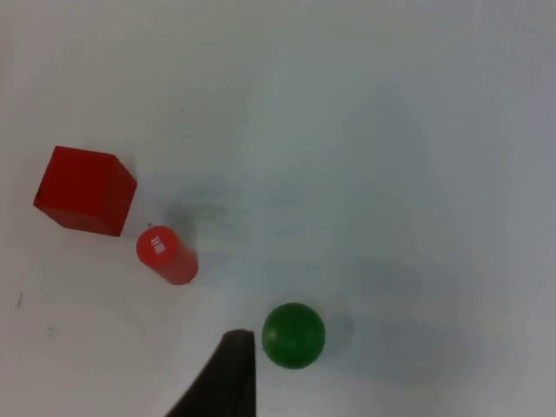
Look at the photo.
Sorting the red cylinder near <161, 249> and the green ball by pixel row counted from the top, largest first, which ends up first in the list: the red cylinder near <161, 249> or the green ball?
The green ball
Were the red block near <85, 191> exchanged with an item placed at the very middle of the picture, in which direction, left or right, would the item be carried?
Left
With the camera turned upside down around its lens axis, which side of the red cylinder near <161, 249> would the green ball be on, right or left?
Left
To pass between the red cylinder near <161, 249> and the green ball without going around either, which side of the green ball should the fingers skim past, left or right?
Left
